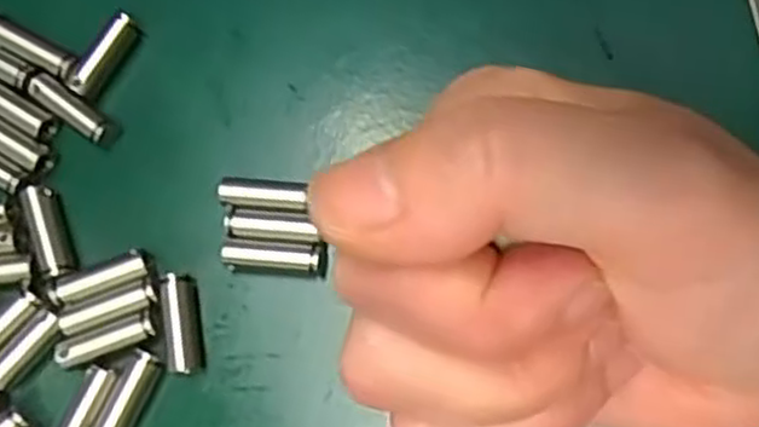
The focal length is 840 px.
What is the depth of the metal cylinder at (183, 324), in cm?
21.0
